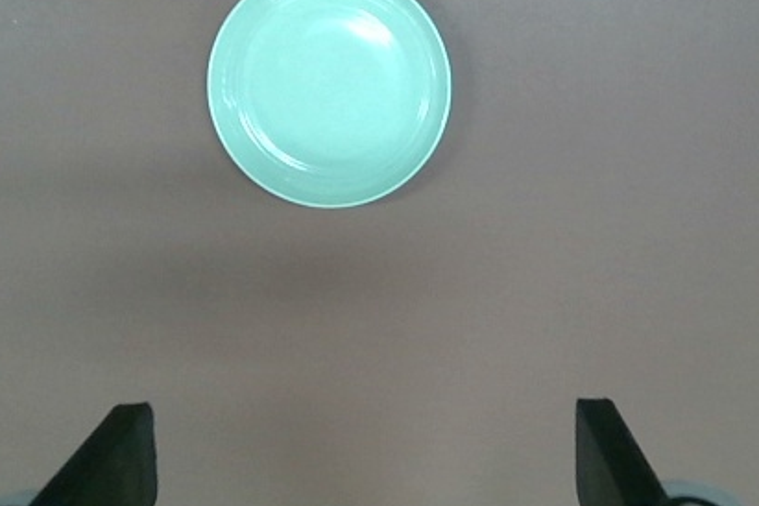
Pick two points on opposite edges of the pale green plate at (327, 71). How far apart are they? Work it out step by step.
Real span ≈ 19.8 cm
Edges: (207, 84), (449, 84)
Span in the image = 449 − 207 = 242 px
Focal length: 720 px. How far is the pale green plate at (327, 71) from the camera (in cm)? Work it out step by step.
Distance from the camera = focal length × real span ÷ span in the image = 720 × 19.8 ÷ 242 = 58.9 cm
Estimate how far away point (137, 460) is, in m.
0.141
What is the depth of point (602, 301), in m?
0.631
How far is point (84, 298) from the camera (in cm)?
63.3
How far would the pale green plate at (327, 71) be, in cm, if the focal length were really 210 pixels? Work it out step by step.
Distance from the camera = focal length × real span ÷ span in the image = 210 × 19.8 ÷ 242 = 17.2 cm
